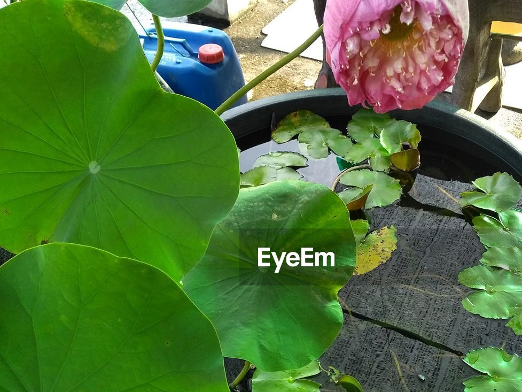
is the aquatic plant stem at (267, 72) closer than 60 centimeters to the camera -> no
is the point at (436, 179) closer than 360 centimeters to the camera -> yes
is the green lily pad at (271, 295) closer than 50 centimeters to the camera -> no
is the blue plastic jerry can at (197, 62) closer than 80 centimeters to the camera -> no
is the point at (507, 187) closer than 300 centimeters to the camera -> yes
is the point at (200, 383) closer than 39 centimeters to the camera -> no
